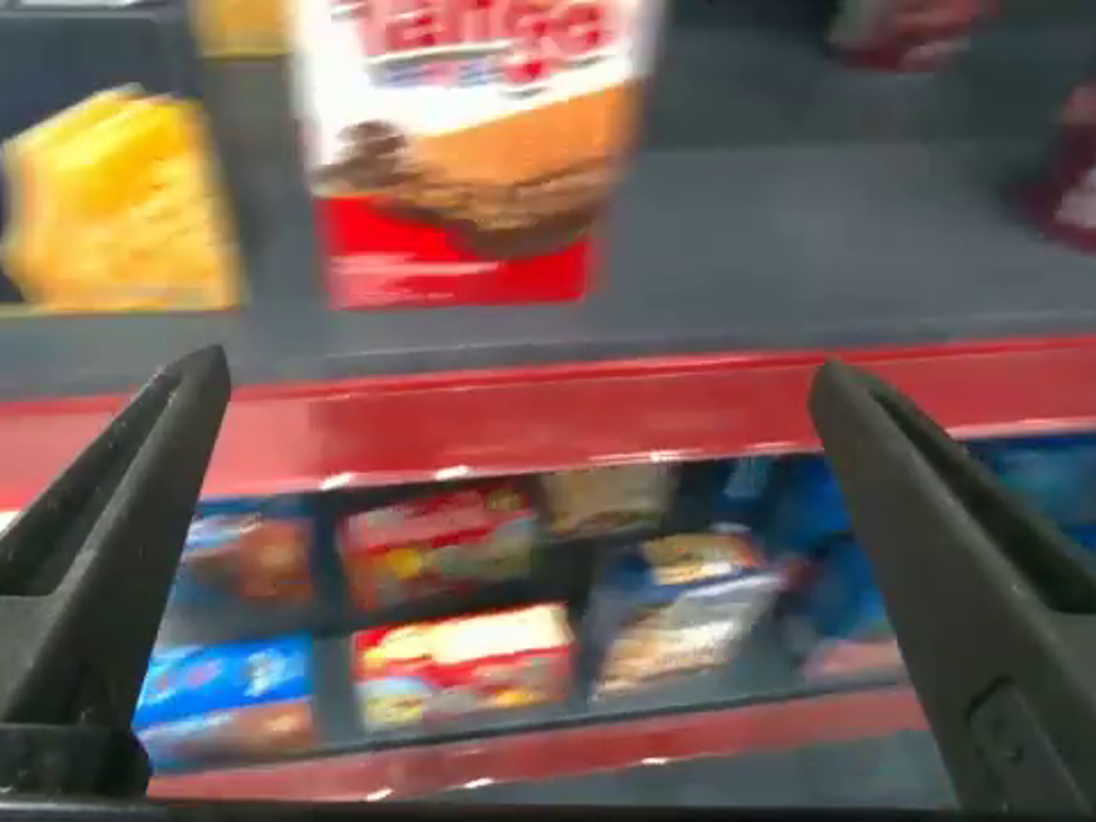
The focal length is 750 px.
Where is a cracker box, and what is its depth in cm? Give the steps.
Position in the image: (471, 94)
Opposite edges: (307, 154), (622, 154)
Size in pixels = 622 − 307 = 315 px
Real size ≈ 10.4 cm
Depth = focal length × real size / size in pixels = 750 × 10.4 / 315 = 24.8 cm
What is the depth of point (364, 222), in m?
0.258
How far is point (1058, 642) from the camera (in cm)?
7.4
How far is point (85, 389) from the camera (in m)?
0.255
